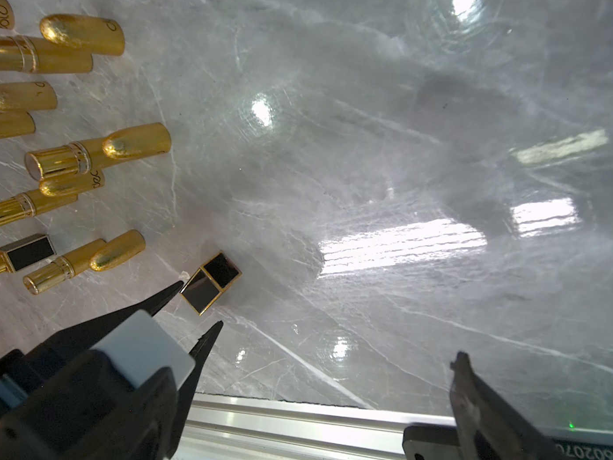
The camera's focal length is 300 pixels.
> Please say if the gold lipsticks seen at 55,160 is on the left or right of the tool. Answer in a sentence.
From the hand's current position, the gold lipsticks seen at 55,160 is to the left.
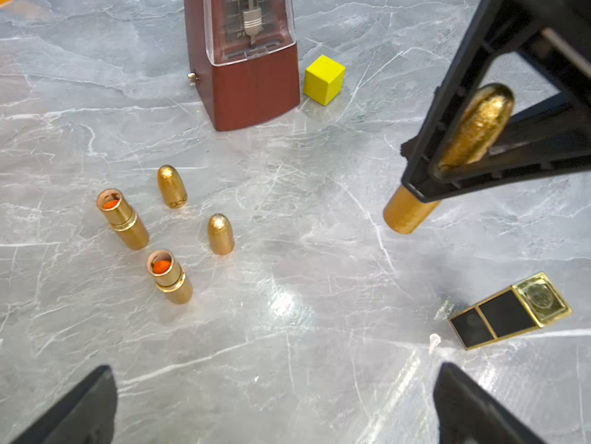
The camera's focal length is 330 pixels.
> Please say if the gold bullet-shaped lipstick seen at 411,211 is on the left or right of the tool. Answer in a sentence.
From the hand's current position, the gold bullet-shaped lipstick seen at 411,211 is to the right.
